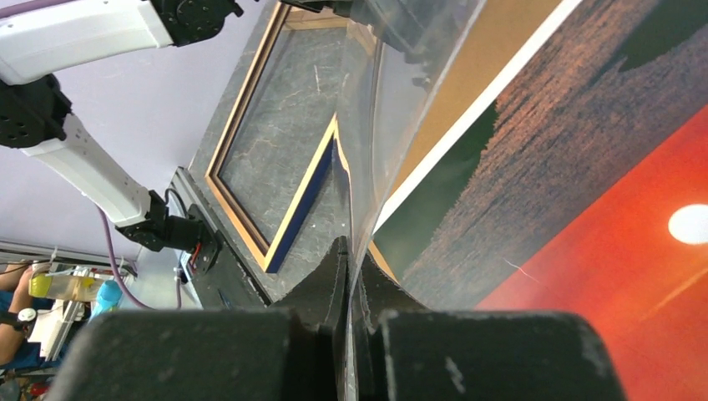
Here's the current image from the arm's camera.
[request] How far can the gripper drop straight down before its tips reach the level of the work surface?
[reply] 19.6 centimetres
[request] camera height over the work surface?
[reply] 30.1 centimetres
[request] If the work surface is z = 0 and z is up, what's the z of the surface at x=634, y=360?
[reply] 0.0 centimetres
